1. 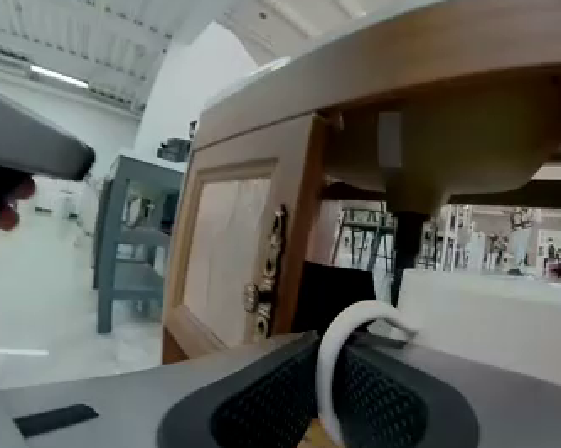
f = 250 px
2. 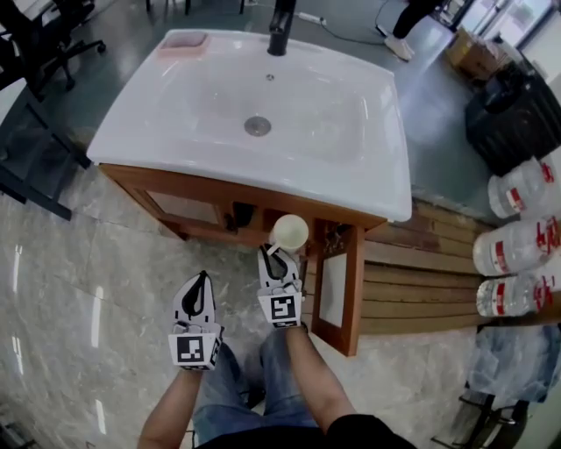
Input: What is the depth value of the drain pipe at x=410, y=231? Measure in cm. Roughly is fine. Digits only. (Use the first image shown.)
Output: 27
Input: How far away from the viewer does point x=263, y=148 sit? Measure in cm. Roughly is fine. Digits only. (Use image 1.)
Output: 23
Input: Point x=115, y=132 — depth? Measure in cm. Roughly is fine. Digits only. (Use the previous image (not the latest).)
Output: 476
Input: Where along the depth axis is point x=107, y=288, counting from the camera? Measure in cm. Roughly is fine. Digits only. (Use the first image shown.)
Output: 96
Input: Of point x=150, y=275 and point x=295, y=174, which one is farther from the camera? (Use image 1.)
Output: point x=150, y=275
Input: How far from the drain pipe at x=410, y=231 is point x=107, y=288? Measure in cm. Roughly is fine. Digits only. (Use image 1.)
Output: 113
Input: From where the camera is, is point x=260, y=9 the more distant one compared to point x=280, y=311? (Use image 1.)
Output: Yes.
